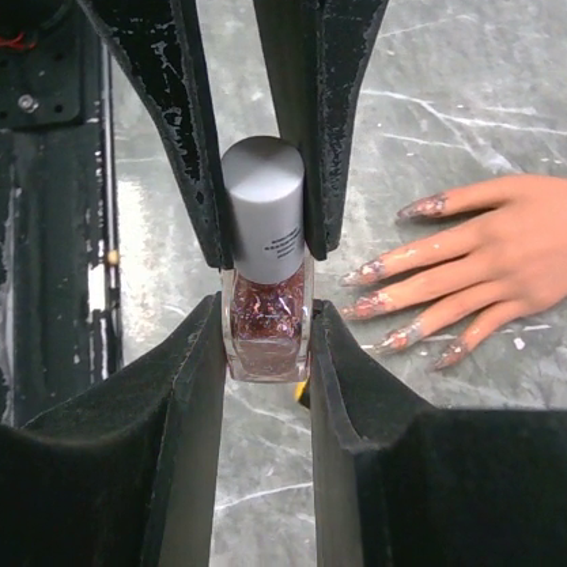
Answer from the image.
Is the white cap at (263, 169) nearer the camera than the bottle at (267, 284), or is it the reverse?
the white cap

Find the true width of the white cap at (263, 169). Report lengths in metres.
about 0.013 m

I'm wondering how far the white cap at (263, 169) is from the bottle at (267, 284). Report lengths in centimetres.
about 3.2 cm

